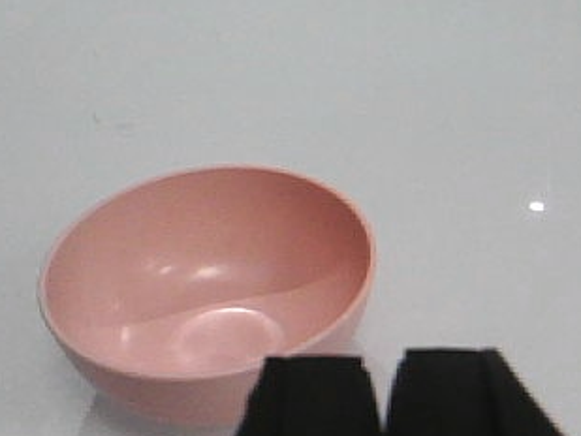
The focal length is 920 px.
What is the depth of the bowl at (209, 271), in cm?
38.5
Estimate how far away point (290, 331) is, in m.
0.406
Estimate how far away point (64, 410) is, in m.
0.386
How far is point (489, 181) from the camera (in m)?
0.521
